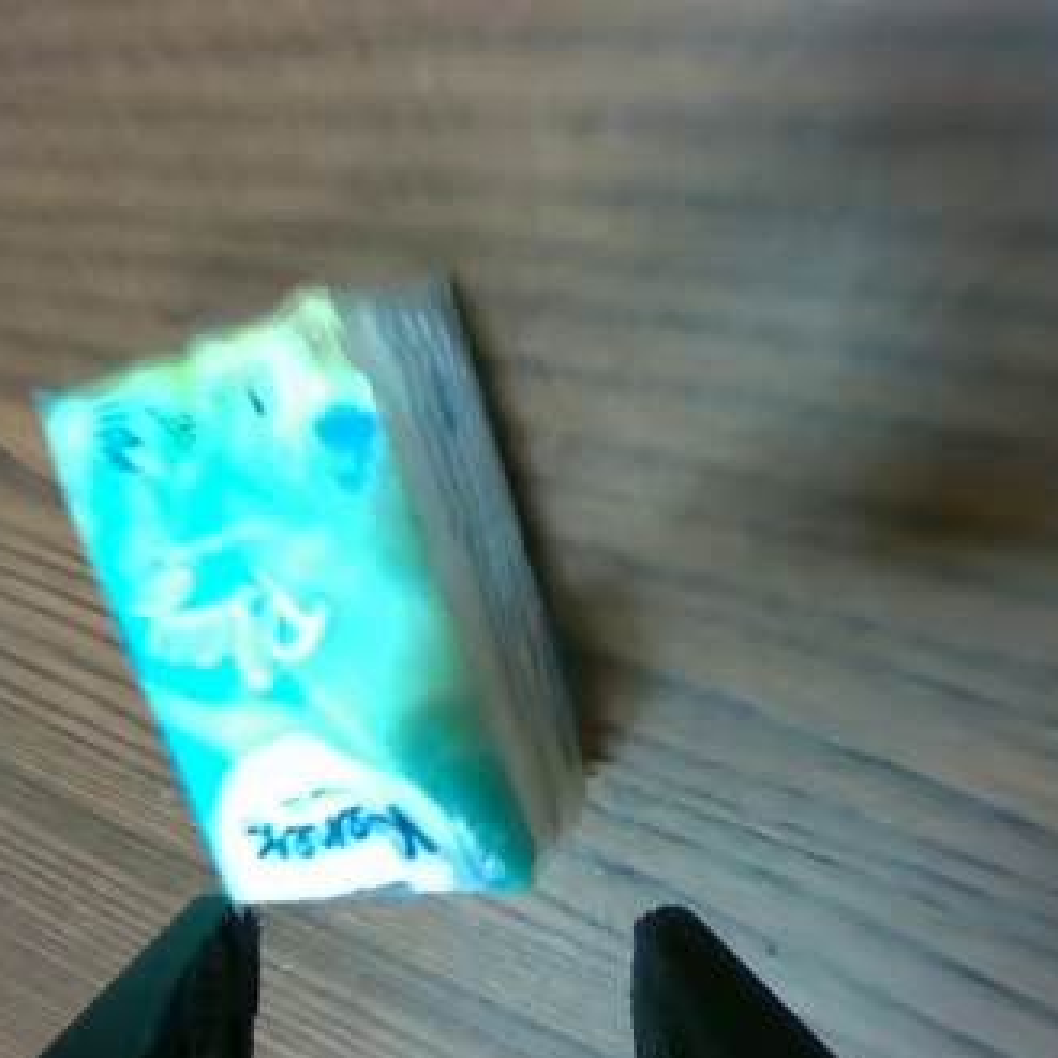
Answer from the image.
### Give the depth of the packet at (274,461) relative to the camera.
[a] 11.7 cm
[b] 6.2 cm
[a] 11.7 cm

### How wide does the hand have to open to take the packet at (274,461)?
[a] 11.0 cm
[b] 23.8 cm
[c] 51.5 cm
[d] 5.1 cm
[d] 5.1 cm

